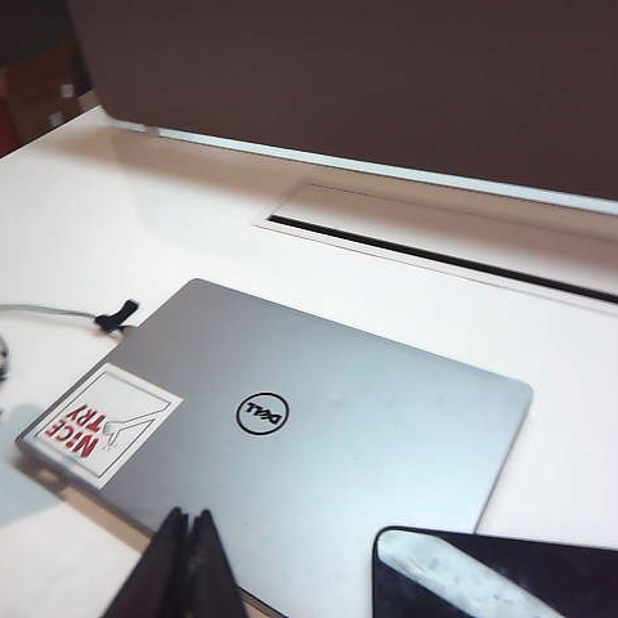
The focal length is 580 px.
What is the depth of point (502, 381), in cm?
43.0
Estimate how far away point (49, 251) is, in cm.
70.9
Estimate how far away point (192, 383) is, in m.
0.47
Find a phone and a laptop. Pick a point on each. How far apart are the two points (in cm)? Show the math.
Phone: pixel (434, 573), depth ≈ 32.5 cm
Laptop: pixel (319, 431), depth ≈ 41.9 cm
Offset in the image plane ≈ 7.7 cm
Depth offset = 41.9 - 32.5 = 9.4 cm
Straight-line distance = sqrt(offset in the image plane^2 + depth offset^2) = sqrt(7.7^2 + 9.4^2) = 12.2 cm
